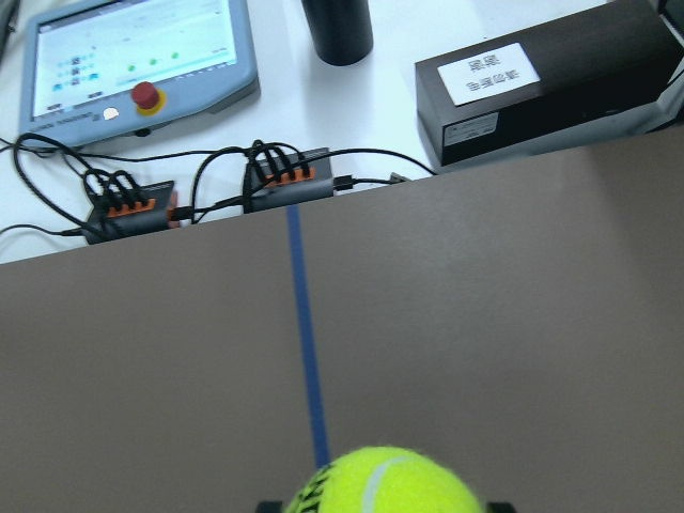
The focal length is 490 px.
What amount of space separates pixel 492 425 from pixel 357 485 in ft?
0.772

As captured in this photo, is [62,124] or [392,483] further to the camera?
[62,124]

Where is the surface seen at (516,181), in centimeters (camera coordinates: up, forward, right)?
(5.8, 38.9, 13.8)

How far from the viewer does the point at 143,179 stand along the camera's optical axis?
543 millimetres

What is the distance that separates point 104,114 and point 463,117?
0.388 meters

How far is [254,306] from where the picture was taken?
0.409 meters

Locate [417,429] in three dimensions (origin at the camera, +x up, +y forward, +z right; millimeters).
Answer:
(-122, 346, 53)

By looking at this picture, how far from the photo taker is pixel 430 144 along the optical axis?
19.32 inches

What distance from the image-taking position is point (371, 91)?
539 mm

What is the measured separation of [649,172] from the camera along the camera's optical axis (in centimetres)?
36.6

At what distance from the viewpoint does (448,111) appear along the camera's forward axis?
442 mm

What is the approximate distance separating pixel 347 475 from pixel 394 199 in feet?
0.986

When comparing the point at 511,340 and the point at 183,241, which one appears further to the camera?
the point at 183,241

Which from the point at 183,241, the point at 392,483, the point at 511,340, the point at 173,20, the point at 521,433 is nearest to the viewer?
the point at 392,483

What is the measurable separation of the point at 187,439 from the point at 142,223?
8.59 inches

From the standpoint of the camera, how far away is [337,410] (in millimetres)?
364

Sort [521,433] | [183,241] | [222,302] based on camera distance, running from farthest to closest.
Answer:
[183,241] > [222,302] > [521,433]

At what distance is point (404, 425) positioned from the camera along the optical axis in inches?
13.73

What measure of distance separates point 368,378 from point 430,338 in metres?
0.055

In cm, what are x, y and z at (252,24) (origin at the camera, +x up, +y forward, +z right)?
(27.9, 59.6, -10.8)

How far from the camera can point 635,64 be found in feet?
1.398

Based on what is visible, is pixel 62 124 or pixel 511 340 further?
pixel 62 124

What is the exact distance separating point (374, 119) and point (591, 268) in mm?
270
